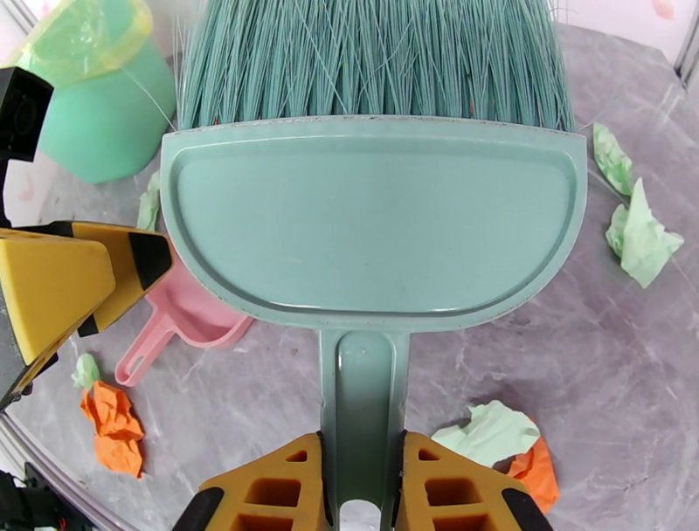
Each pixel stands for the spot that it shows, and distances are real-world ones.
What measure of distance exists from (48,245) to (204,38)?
7.2cm

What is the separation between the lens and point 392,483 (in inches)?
3.31

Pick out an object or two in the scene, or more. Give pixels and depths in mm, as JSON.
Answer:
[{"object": "teal brush", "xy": [367, 217], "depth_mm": 79}]

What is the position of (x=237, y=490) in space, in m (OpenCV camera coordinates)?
(-0.025, 0.046, 0.062)

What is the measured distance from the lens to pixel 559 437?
0.230m

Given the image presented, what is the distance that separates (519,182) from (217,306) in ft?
1.011

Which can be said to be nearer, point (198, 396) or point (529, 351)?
point (529, 351)

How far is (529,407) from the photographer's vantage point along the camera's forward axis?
0.804 ft

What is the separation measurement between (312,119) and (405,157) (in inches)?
0.89

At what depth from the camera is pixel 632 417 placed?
8.56 inches

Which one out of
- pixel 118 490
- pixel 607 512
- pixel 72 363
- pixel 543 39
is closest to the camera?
pixel 543 39

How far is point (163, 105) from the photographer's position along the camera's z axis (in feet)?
1.378

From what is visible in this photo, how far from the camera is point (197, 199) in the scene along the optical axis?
0.079m

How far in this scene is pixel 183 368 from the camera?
1.027ft

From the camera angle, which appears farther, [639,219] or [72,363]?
[72,363]

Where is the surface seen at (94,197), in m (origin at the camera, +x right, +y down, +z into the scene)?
(-0.400, -0.103, 0.438)

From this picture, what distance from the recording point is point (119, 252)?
0.146 meters

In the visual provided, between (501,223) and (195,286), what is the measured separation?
327mm
